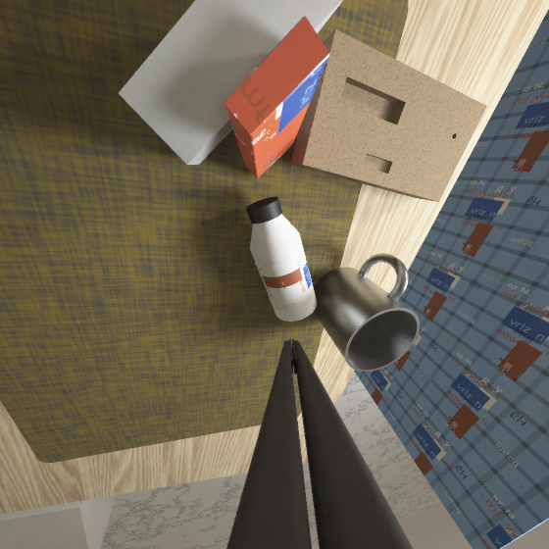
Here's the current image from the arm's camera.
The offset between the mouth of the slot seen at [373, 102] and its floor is 8 mm.
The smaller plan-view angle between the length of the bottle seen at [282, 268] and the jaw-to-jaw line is 74 degrees.
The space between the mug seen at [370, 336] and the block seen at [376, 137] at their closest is 61 mm.
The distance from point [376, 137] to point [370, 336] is 212 mm.
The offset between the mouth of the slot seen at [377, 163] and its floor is 4 mm.
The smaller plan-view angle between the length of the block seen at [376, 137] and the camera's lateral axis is 13 degrees.
